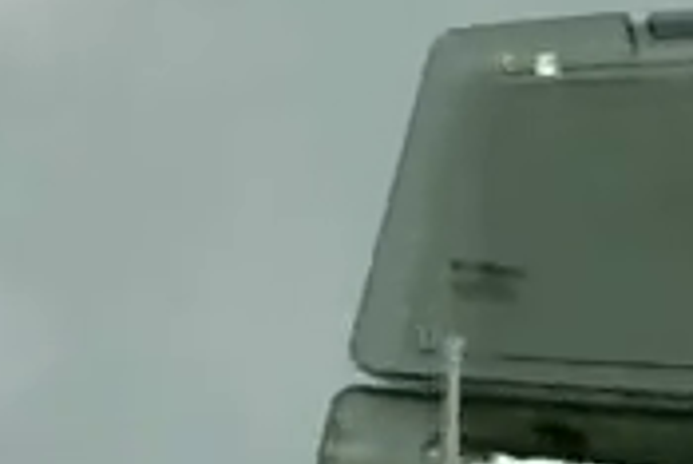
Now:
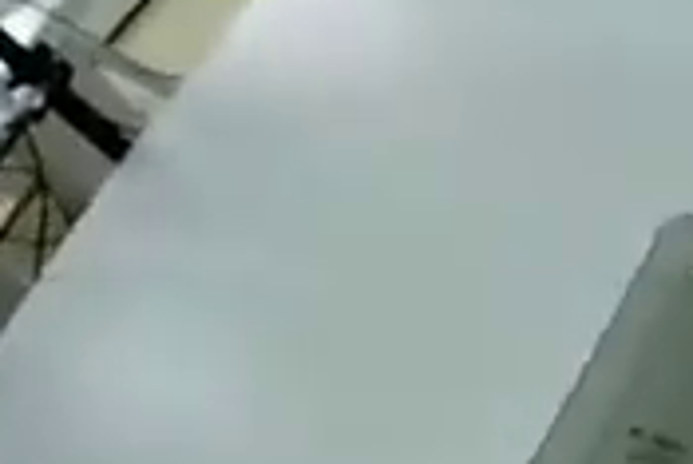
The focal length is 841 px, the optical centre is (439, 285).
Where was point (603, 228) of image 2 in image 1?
[363, 64]
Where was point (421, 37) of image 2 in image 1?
out of view
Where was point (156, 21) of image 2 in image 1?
out of view
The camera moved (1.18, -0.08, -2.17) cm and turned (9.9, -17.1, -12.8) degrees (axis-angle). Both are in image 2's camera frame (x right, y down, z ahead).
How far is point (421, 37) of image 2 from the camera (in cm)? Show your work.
Same point in image 1: out of view, so can't triangulate
Depth by eye: about 55.2 cm
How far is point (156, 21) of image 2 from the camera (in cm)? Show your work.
Same point in image 1: out of view, so can't triangulate
Depth by eye: about 429.7 cm
